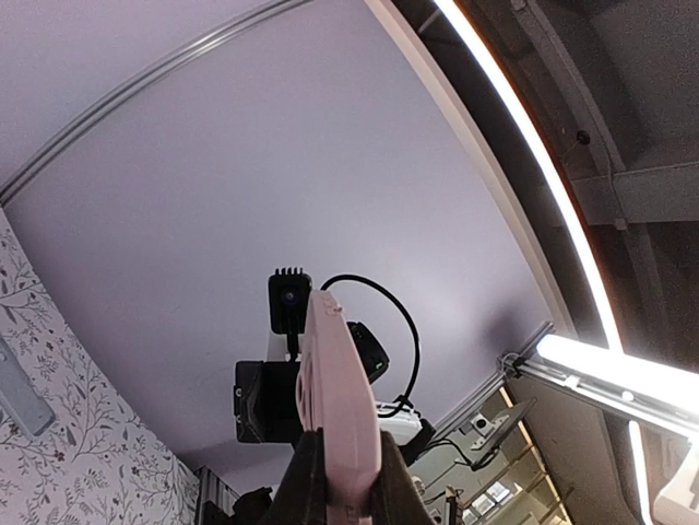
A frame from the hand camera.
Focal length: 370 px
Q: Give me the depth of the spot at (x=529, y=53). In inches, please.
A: approx. 85 inches
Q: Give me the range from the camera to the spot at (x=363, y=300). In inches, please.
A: approx. 31 inches
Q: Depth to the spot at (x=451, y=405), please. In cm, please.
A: approx. 86 centimeters
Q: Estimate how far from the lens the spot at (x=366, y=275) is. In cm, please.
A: approx. 78 centimeters
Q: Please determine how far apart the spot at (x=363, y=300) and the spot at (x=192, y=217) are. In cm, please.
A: approx. 39 centimeters
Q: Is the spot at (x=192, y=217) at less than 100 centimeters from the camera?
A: yes
